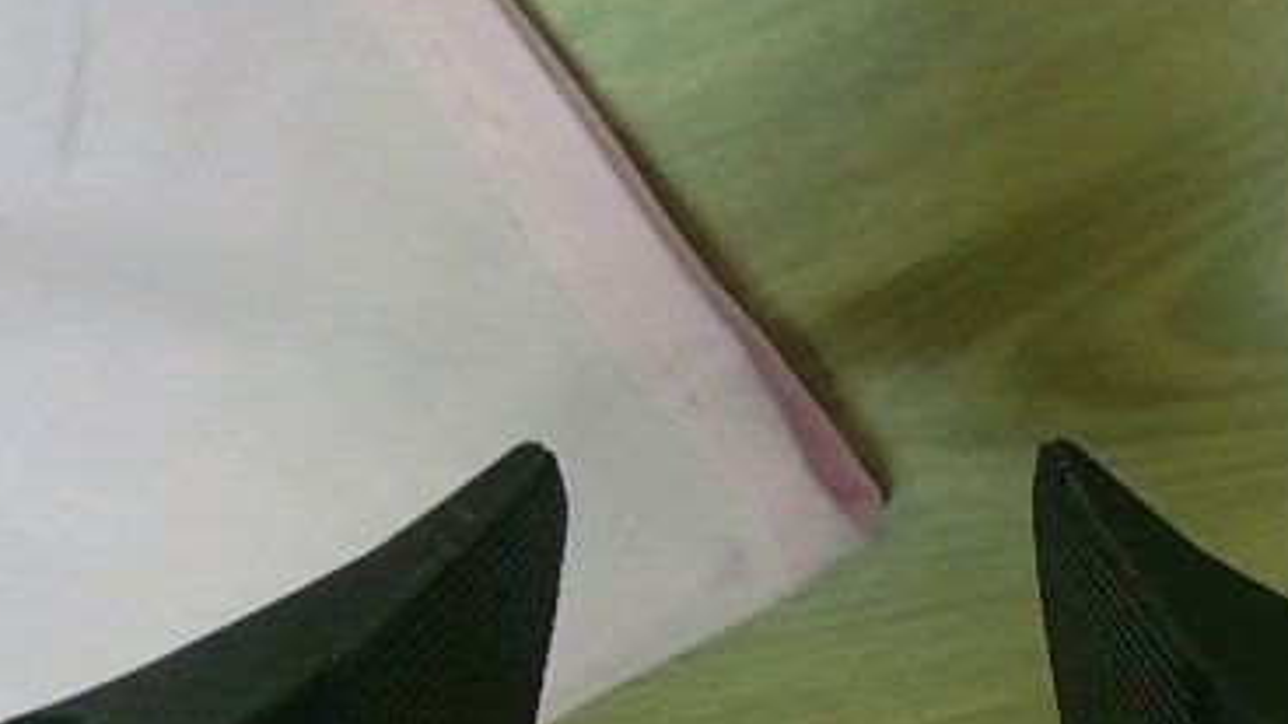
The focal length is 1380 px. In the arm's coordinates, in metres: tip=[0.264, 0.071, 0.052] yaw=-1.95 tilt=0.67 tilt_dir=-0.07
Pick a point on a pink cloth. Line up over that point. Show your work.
Pink cloth: pixel (173, 218)
Going straight down, the gripper lands at: (869, 374)
Gap right in the picture ≈ -0.104 m
Gap up in the picture ≈ 0.019 m
Picture right, in the arm's axes = (cos(yaw), sin(yaw)) = (cos(-1.95), sin(-1.95)) = (-0.370, -0.929)
Picture up, in the arm's axes = (-sin(yaw), cos(yaw)) = (0.929, -0.370)
Move = gap right · picture right + gap up · picture up = -0.104 · (-0.370, -0.929) + 0.019 · (0.929, -0.370) = (0.056, 0.090) m
New position = tip + move = (0.264, 0.071) + (0.056, 0.090) = (0.320, 0.161) m
Length of the move = √(0.056² + 0.090²) = 0.106 m
Lined up before the move (within 0.02 m)? 0.106 ≥ 0.02, so no
